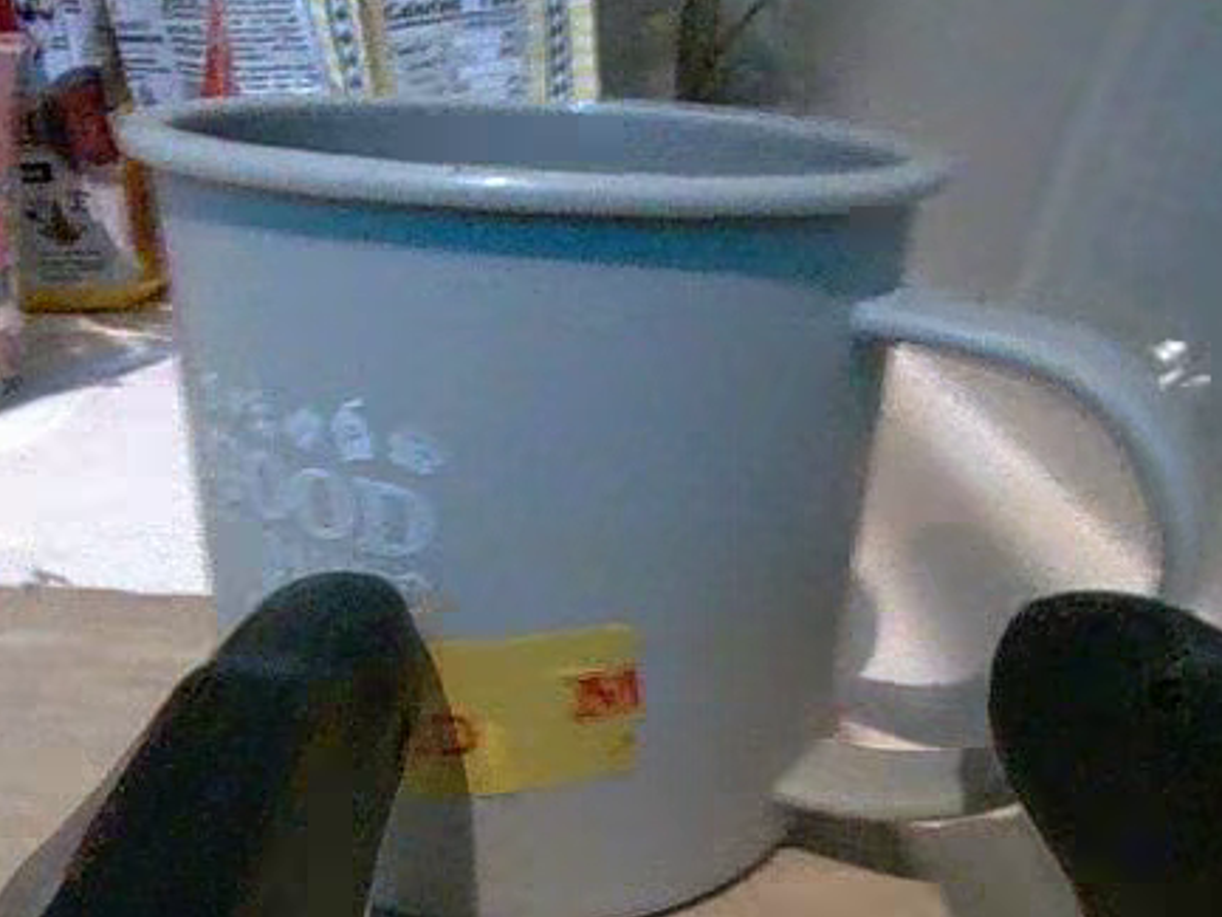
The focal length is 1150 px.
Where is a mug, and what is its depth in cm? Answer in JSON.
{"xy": [543, 483], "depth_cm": 9.6}
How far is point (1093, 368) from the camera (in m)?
0.098
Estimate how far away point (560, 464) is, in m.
0.095
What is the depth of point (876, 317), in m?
0.102
